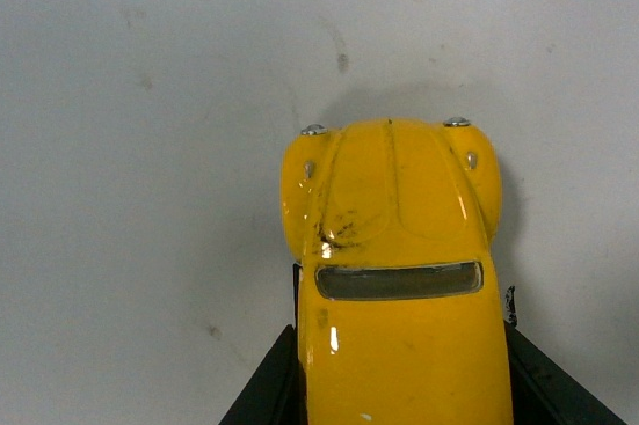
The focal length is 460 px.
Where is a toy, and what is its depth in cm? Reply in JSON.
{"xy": [391, 200], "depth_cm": 8.8}
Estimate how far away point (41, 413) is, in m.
0.111
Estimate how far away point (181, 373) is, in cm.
11.1
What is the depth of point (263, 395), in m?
0.073
